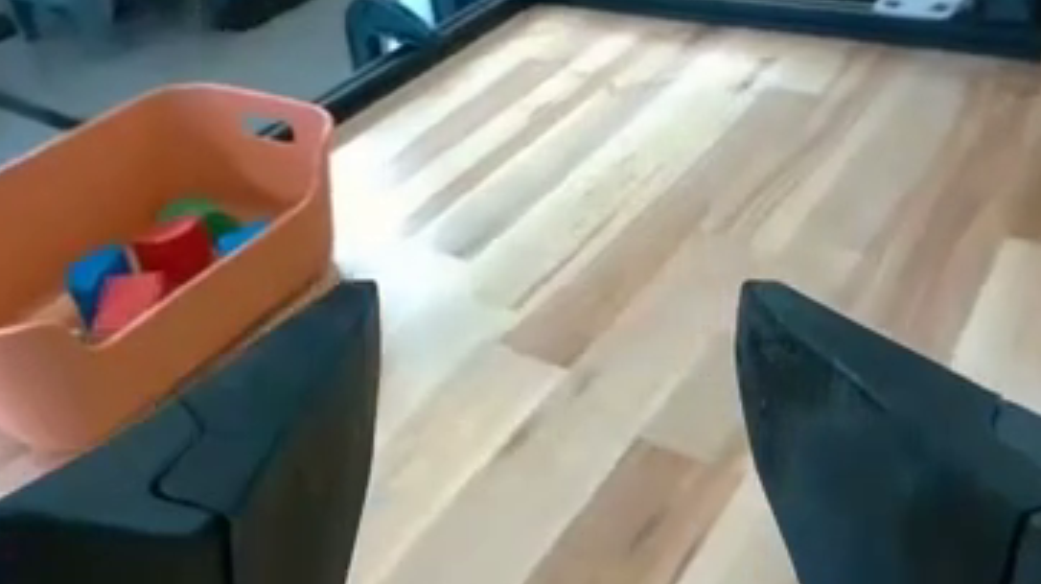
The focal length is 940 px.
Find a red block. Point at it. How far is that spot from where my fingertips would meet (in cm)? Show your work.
Where the fingertips would meet: pixel (570, 330), depth ≈ 11.0 cm
Red block: pixel (173, 254), depth ≈ 47.9 cm
Forward = object depth − fingertip depth = 47.9 − 11.0 = 36.9 cm
Right of the fingertips ≈ -16.9 cm
Down from the fingertips ≈ 2.6 cm
Total distance = √(forward² + right² + down²) = √(36.9² + (-16.9)² + 2.6²) = 40.7 cm
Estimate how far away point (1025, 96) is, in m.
0.54
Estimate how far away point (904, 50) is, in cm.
61.9
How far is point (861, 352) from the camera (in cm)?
8.5
